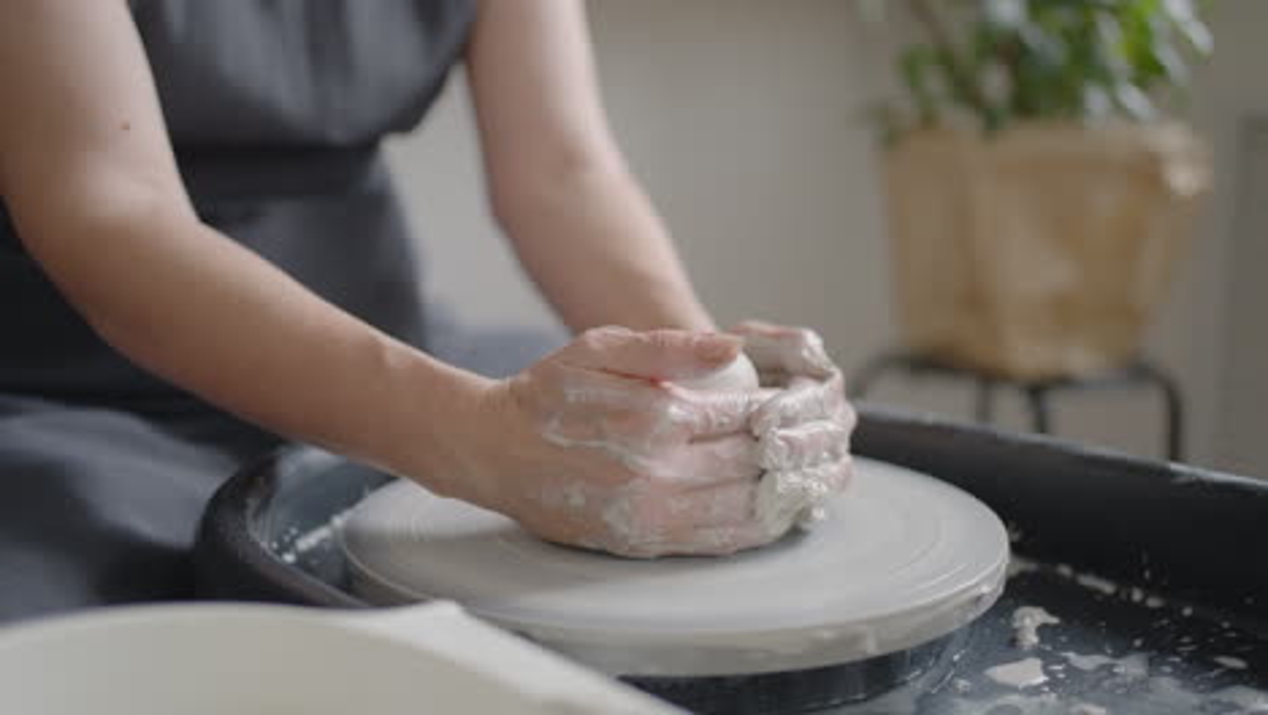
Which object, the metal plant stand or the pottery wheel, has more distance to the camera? The metal plant stand
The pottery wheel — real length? 0.29 metres
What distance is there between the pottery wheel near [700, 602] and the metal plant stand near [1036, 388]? 1.31 metres
